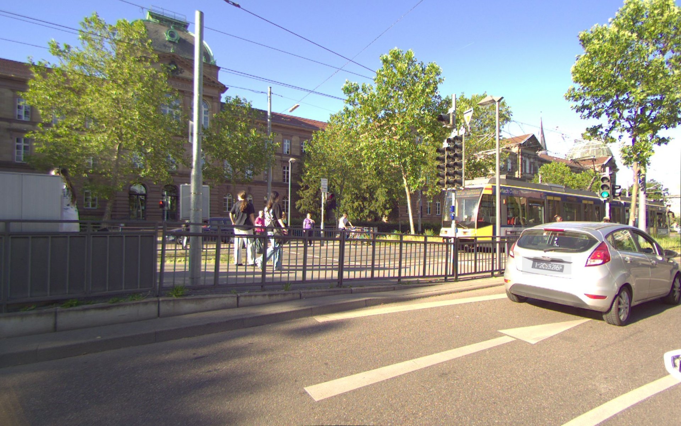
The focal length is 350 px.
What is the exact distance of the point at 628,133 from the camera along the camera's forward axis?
16.6 metres

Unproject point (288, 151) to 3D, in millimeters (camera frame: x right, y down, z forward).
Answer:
(-8980, -10061, 57109)

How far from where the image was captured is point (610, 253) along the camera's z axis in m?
5.06

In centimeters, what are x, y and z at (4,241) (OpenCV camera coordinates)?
(-356, 26, 367)

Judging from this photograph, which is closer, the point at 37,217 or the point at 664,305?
the point at 37,217

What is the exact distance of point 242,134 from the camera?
27.4 metres

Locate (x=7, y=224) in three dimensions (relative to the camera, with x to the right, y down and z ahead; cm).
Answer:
(-360, 9, 375)

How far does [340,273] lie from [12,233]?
5.13 metres

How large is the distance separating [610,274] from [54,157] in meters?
27.4

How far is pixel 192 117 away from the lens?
5.00 meters

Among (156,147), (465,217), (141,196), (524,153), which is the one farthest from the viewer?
(524,153)

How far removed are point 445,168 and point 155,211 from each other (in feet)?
133

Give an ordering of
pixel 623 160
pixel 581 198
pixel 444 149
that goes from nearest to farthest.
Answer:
pixel 444 149, pixel 623 160, pixel 581 198

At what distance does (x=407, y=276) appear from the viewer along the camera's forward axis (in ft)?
24.4

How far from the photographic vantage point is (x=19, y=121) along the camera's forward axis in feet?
127

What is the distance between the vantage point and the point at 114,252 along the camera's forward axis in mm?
4218

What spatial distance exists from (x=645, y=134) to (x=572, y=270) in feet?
53.5

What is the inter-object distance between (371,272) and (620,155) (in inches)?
652

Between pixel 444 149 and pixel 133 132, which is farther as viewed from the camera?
pixel 133 132

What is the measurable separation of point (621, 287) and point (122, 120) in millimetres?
24533

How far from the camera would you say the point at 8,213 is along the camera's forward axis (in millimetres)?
3760

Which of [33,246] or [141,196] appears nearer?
[33,246]

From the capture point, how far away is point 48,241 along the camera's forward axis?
12.7 ft
